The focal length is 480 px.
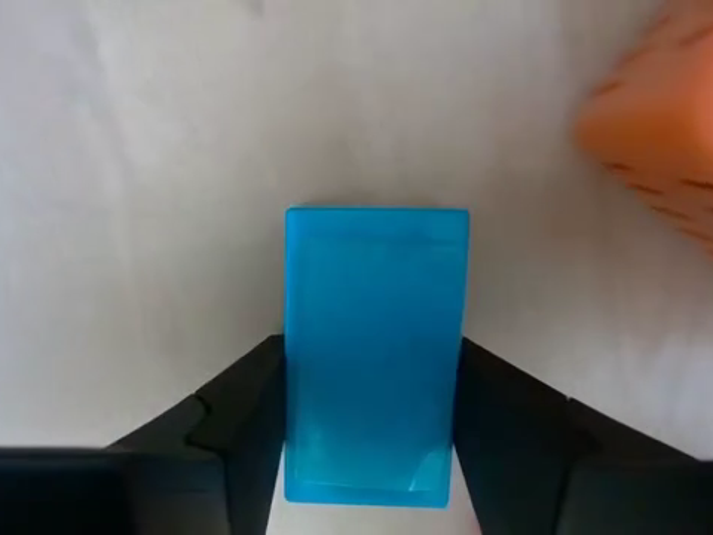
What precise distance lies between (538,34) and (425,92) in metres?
0.023

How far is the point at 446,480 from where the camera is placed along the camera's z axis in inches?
3.50

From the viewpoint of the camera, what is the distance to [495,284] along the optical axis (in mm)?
100

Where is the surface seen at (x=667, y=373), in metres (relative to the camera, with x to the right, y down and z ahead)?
(0.065, 0.022, 0.106)

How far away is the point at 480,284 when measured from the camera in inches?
3.92

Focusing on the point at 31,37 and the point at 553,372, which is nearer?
the point at 31,37

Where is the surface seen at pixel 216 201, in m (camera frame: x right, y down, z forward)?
(-0.028, -0.013, 0.092)

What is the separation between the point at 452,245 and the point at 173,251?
0.054 m

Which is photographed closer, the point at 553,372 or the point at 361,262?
the point at 361,262

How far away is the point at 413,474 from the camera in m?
0.088

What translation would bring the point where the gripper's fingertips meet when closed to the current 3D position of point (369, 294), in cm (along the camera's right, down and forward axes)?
(0.1, -1.5, -2.6)

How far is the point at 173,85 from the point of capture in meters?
0.087

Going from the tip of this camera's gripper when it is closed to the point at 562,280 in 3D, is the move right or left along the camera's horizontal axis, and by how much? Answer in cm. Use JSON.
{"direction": "right", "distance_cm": 4.0}

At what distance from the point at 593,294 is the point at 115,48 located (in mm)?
105

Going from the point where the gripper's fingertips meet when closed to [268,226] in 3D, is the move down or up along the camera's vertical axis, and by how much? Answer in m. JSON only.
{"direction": "up", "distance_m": 0.028}

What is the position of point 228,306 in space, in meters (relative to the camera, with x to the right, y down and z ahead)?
(-0.026, 0.008, 0.097)

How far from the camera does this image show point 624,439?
0.213 feet

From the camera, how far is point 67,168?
8.9cm

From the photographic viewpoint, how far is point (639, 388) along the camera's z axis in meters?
0.106

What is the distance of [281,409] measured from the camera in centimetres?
9.0

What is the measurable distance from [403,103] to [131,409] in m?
0.085

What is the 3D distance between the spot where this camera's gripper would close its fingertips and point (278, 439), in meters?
0.029

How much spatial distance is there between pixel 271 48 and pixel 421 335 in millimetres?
59

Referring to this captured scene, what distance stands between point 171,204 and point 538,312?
7.7 cm
